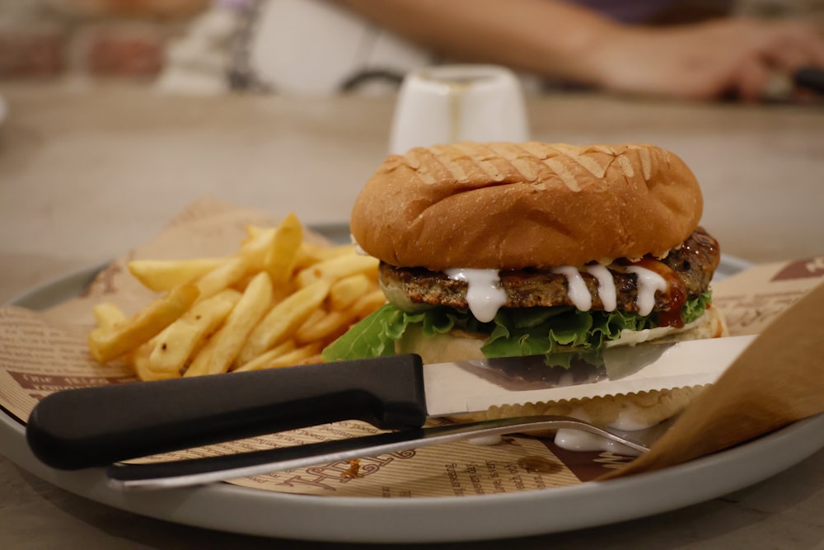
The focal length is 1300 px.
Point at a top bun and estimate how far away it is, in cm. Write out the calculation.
Location: (526, 206)
Edges: (353, 213), (701, 199)
Apparent size = sqrt((701 - 353)**2 + (213 - 199)**2) = 348 px
Actual size ~ 10.9 cm
Depth = focal length * actual size / apparent size = 1300 * 10.9 / 348 = 40.7 cm
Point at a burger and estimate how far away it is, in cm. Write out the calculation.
Location: (534, 251)
Edges: (362, 251), (718, 247)
Apparent size = sqrt((718 - 362)**2 + (251 - 247)**2) = 356 px
Actual size ~ 11.1 cm
Depth = focal length * actual size / apparent size = 1300 * 11.1 / 356 = 40.5 cm
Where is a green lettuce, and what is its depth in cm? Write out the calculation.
Location: (503, 331)
Edges: (322, 354), (701, 314)
Apparent size = sqrt((701 - 322)**2 + (354 - 314)**2) = 381 px
Actual size ~ 11.9 cm
Depth = focal length * actual size / apparent size = 1300 * 11.9 / 381 = 40.6 cm
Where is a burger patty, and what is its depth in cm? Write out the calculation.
Location: (553, 287)
Edges: (385, 289), (713, 272)
Apparent size = sqrt((713 - 385)**2 + (289 - 272)**2) = 328 px
Actual size ~ 10.4 cm
Depth = focal length * actual size / apparent size = 1300 * 10.4 / 328 = 41.2 cm
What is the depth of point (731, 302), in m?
0.488
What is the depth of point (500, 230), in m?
0.401
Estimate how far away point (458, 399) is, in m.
0.373
